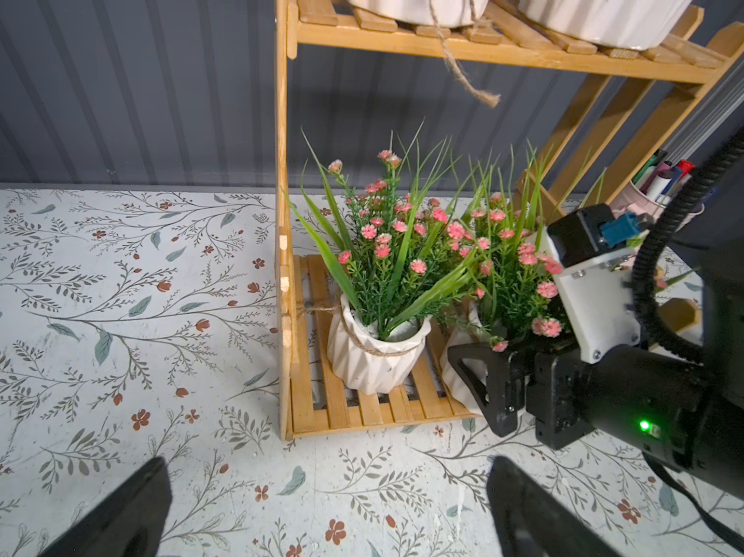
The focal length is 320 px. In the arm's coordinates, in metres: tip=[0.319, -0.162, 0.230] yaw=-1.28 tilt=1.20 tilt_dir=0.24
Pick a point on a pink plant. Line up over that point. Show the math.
Pink plant: at (547, 290)
Spot straight below the gripper: (290, 549)
Error right in the picture: about 0.154 m
Error up in the picture: about 0.117 m
Picture right, in the arm's axes = (cos(yaw), sin(yaw)) = (cos(-1.28), sin(-1.28)) = (0.287, -0.958)
Picture up, in the arm's axes = (-sin(yaw), cos(yaw)) = (0.958, 0.287)
Move = error right * picture right + error up * picture up = 0.154 * (0.287, -0.958) + 0.117 * (0.958, 0.287) = (0.156, -0.114) m
New position = tip + move = (0.319, -0.162) + (0.156, -0.114) = (0.475, -0.276) m
Length of the move = sqrt(0.156^2 + (-0.114)^2) = 0.193 m
Lined up already (within 0.02 m)? 0.193 >= 0.02, so no
